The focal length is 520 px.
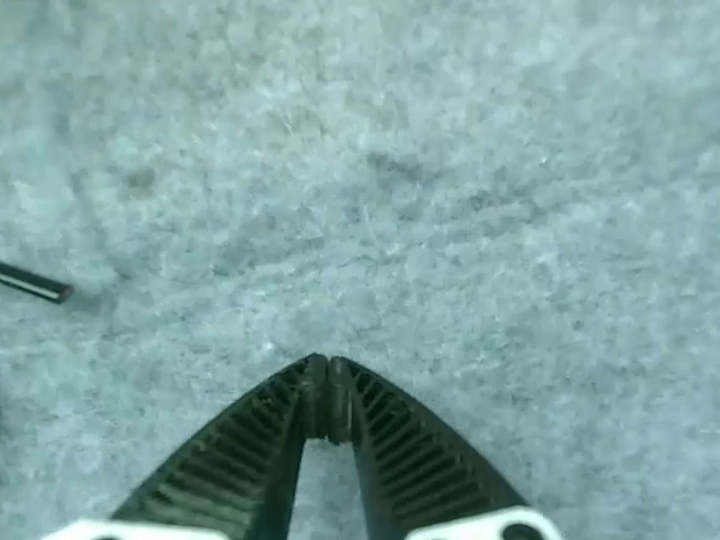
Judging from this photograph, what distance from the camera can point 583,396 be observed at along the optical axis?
0.414 feet

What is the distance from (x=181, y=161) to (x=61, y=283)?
0.140ft

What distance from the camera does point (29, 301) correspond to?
13.7 cm

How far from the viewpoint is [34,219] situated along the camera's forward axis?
0.440 feet

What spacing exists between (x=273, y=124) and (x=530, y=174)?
6.2 centimetres

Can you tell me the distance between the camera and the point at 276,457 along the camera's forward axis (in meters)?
0.090

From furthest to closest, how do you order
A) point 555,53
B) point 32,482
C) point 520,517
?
point 32,482
point 555,53
point 520,517

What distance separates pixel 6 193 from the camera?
134 mm

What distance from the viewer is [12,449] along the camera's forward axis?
14.2 centimetres

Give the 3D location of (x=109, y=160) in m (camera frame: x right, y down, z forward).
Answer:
(-0.062, -0.027, 0.130)

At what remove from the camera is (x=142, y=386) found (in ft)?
0.448

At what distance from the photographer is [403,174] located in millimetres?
124

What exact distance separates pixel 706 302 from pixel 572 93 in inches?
2.29

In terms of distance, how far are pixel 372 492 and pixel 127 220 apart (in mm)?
90

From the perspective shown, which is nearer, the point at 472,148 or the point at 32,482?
the point at 472,148

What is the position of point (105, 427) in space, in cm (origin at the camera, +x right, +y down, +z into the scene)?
(-6.7, 4.1, 13.9)

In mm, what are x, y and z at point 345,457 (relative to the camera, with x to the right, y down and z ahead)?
(-4, 48, 134)

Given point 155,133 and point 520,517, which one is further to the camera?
point 155,133

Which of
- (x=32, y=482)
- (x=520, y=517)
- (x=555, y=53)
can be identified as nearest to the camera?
(x=520, y=517)

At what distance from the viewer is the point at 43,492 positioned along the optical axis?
0.143 m

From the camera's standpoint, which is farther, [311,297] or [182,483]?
[311,297]

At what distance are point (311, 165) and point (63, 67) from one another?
66mm
